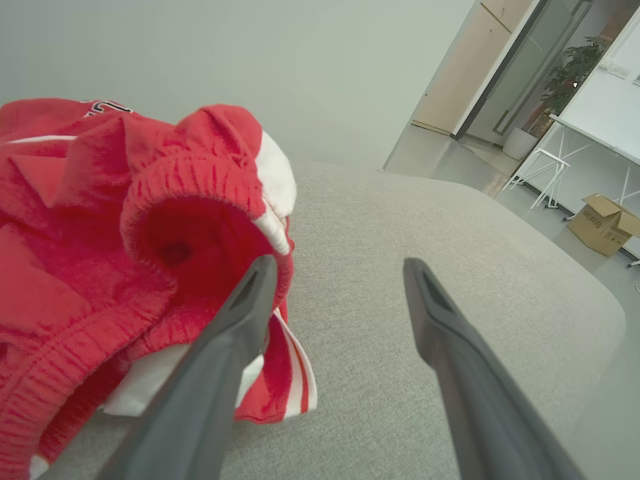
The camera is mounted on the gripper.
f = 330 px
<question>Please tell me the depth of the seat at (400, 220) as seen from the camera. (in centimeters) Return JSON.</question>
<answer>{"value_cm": 48.4}</answer>
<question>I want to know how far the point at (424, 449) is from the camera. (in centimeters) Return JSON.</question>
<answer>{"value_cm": 22.5}</answer>
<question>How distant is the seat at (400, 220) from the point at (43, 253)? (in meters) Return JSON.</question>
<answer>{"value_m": 0.424}</answer>
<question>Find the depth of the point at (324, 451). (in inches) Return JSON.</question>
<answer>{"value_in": 7.7}</answer>
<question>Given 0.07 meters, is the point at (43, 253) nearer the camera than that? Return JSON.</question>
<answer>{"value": false}</answer>
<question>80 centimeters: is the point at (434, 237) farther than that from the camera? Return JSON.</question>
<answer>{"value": false}</answer>
